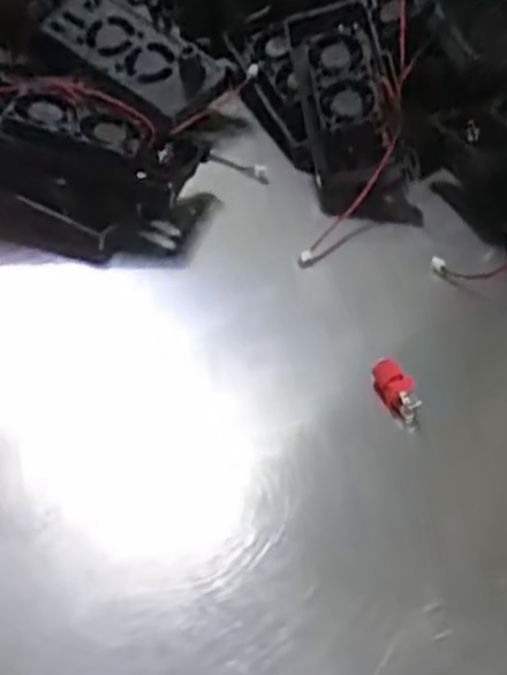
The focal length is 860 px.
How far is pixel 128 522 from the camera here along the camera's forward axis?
39.8 centimetres

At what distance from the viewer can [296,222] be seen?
0.567 m

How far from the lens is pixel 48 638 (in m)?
0.363

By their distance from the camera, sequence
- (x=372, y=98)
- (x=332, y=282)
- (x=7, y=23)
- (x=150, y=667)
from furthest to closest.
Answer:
(x=7, y=23) > (x=372, y=98) > (x=332, y=282) > (x=150, y=667)

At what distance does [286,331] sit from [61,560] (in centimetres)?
18.7

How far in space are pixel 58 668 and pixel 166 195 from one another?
303 mm

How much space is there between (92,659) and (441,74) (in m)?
0.442

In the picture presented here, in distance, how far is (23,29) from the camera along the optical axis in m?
0.665

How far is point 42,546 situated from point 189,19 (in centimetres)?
44.1

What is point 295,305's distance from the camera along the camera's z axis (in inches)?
20.44

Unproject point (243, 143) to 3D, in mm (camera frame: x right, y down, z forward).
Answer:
(-6, -140, 636)

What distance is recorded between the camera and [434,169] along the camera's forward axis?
0.587m

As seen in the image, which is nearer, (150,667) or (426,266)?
(150,667)

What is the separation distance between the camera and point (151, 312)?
1.679 ft

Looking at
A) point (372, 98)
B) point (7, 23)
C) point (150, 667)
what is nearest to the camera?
point (150, 667)

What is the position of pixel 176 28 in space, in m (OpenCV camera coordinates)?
(-0.055, -0.228, 0.656)

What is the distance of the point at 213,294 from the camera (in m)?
0.518

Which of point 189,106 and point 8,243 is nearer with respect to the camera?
point 8,243

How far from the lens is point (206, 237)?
56.1cm

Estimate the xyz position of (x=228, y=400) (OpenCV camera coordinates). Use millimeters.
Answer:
(-13, 33, 458)

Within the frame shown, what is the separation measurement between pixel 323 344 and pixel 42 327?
0.158 metres

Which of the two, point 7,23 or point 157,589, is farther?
point 7,23

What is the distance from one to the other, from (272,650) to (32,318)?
238 millimetres
